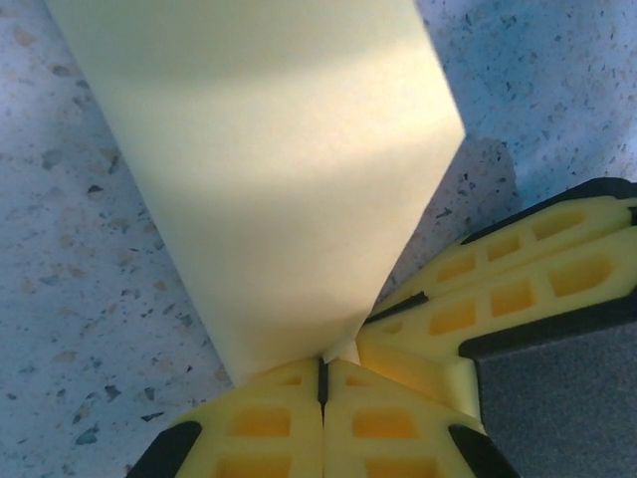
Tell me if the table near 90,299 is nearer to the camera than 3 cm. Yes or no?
No
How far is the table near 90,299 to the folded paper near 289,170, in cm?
About 4.6 cm
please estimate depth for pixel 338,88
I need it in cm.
About 8.6 cm
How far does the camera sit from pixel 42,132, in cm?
About 6.6 cm
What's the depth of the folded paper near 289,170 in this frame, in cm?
About 8.3 cm
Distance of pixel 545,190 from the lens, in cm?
About 12.2 cm
